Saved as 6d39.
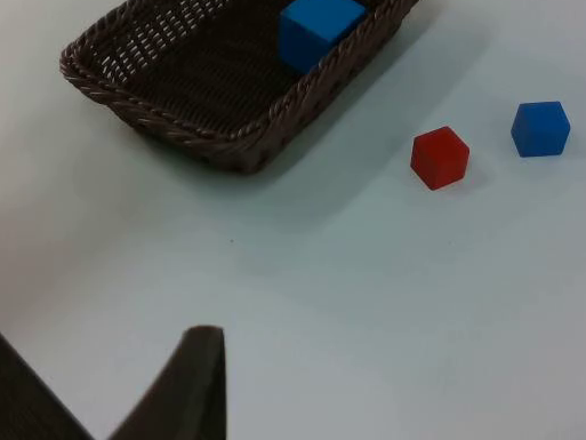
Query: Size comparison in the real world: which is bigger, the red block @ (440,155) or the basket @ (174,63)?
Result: The basket.
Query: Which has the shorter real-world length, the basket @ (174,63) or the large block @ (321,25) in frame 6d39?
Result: The large block.
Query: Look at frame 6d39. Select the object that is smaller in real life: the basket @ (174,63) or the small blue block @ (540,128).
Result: The small blue block.
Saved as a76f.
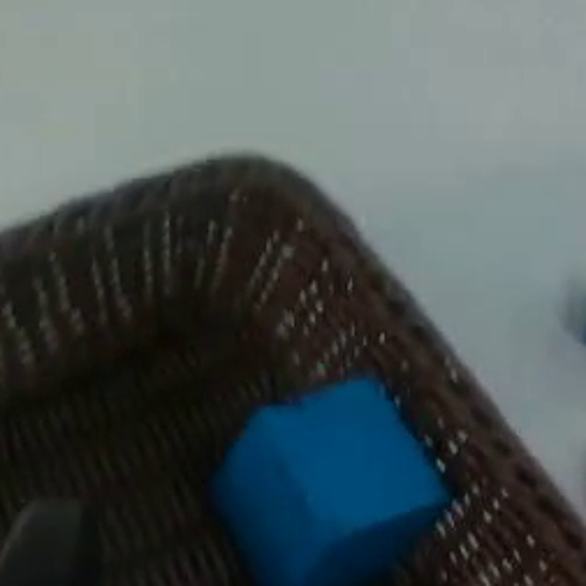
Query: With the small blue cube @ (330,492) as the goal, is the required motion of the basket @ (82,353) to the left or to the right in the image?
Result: Right.
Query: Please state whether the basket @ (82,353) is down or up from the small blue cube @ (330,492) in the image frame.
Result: Up.
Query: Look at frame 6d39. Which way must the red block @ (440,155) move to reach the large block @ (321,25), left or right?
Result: Left.
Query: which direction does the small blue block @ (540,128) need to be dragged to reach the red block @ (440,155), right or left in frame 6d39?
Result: Left.
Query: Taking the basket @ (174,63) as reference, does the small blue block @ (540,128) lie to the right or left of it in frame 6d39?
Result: Right.
